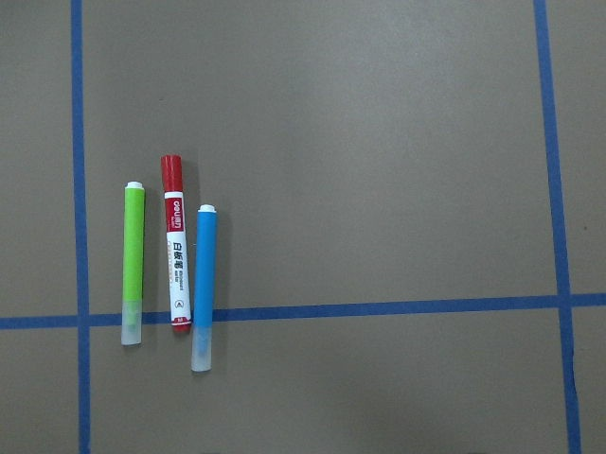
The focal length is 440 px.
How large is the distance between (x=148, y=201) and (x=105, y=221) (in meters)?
0.04

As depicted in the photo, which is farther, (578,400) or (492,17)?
(492,17)

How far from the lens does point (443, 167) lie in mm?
360

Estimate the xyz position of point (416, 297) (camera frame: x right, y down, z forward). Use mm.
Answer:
(92, 58, 354)

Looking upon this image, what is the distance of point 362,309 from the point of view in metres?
0.36

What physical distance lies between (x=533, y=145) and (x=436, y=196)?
90 mm

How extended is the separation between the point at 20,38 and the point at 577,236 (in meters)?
0.51

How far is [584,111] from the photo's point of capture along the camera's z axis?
0.36 meters

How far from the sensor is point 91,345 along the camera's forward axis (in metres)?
0.37

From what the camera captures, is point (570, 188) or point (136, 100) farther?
point (136, 100)

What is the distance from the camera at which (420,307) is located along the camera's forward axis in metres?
0.35

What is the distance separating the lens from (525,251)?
35.2 centimetres

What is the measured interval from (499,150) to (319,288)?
0.19 meters

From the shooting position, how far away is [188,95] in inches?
14.80

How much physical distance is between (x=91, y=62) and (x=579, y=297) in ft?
1.49

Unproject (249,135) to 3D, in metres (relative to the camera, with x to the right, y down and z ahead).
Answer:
(-0.046, -0.076, 0.371)

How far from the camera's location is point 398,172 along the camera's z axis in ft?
1.19

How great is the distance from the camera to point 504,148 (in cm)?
35.9

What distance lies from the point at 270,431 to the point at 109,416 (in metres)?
0.13

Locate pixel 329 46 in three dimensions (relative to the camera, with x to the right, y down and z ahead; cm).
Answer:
(2.2, -15.2, 37.2)
